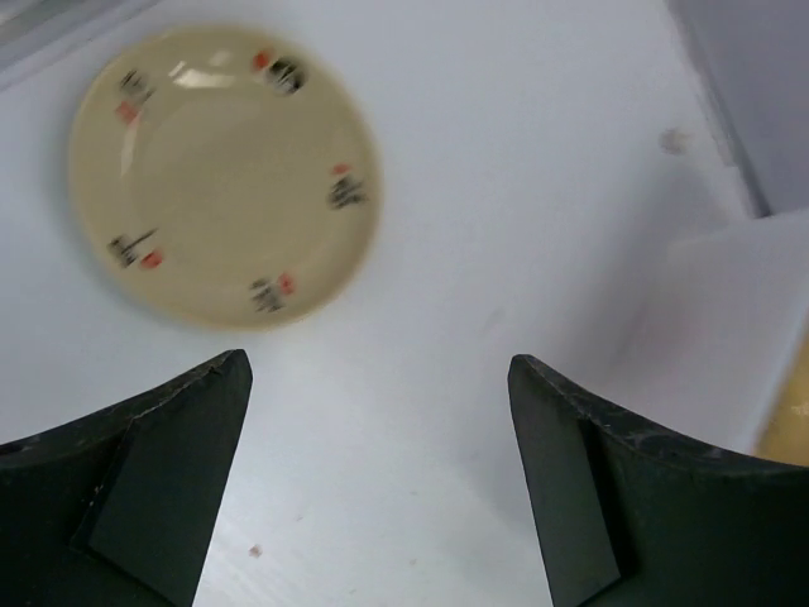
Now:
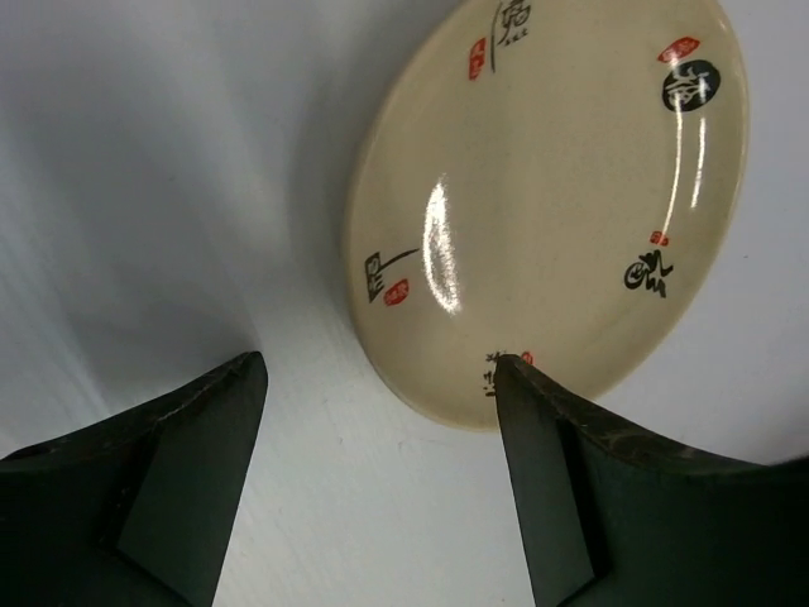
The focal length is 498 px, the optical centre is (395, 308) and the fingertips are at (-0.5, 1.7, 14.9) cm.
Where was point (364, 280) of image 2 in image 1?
[111, 257]
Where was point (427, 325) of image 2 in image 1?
[191, 276]
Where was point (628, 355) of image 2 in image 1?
[361, 251]
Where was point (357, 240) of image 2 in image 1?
[94, 232]
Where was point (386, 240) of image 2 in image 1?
[123, 228]
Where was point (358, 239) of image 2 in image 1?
[95, 231]
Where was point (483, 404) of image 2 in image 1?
[257, 315]
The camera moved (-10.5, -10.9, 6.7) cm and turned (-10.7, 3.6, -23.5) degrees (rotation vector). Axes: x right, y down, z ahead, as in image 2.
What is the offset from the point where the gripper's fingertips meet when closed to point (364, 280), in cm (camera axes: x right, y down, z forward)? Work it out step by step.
Same point in image 1: (111, 257)
Lens distortion: small
Corrected for the turn = (111, 257) rotated by (10.7, -3.6, 23.5) degrees = (119, 29)
Disparity in y = 29 - 280 = -251 px
Pixels from centre = 29 - 308 = -279 px
Depth = (focal length * move down - pixels from centre * move ahead) / disparity = (498 * (-10.9) - (-279) * 6.7) / (-251) = (-5428.2 - (-1869.3)) / (-251) = -3558.9 / (-251) = 14.2 cm
Right of the camera = (x - centre x) * depth / focal length = (364 - 395) * 14.2 / 498 = -0.9 cm
Down from the camera = (y - centre y) * depth / focal length = (280 - 308) * 14.2 / 498 = -0.8 cm
Offset = (right, down, depth) - fingertips = (-0.9, -0.8, 14.2) - (-0.5, 1.7, 14.9) = (-0.4, -2.5, -0.7) cm
Between the fingers? no
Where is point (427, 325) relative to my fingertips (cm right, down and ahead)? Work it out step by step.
Same point in image 1: (191, 276)
Lens distortion: small
Corrected for the turn = (191, 276) rotated by (10.7, -3.6, 23.5) degrees = (196, 88)
Disparity in y = 88 - 325 = -237 px
Pixels from centre = 88 - 308 = -220 px
Depth = (focal length * move down - pixels from centre * move ahead) / disparity = (498 * (-10.9) - (-220) * 6.7) / (-237) = (-5428.2 - (-1474)) / (-237) = -3954.2 / (-237) = 16.7 cm
Right of the camera = (x - centre x) * depth / focal length = (427 - 395) * 16.7 / 498 = 1.1 cm
Down from the camera = (y - centre y) * depth / focal length = (325 - 308) * 16.7 / 498 = 0.6 cm
Offset = (right, down, depth) - fingertips = (1.1, 0.6, 16.7) - (-0.5, 1.7, 14.9) = (1.6, -1.1, 1.8) cm
Between the fingers? no
